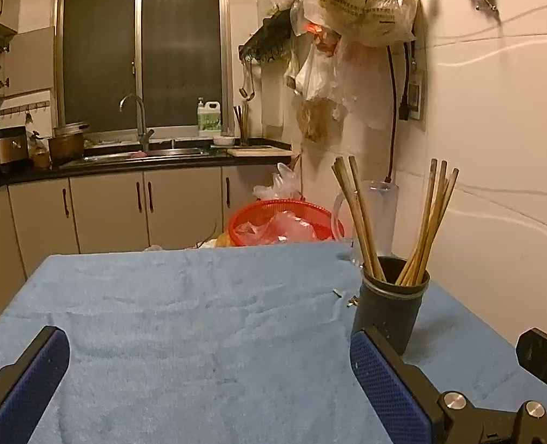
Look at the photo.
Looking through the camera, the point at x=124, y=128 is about 1.90 metres away.
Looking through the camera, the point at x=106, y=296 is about 0.44 metres away.
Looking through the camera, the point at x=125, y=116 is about 1.88 metres away.
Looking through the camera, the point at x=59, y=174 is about 1.30 metres away.
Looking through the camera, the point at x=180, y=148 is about 1.78 metres away.
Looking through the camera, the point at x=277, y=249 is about 0.65 metres away.
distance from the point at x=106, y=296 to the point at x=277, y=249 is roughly 0.34 metres
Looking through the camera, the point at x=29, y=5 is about 1.36 metres away.
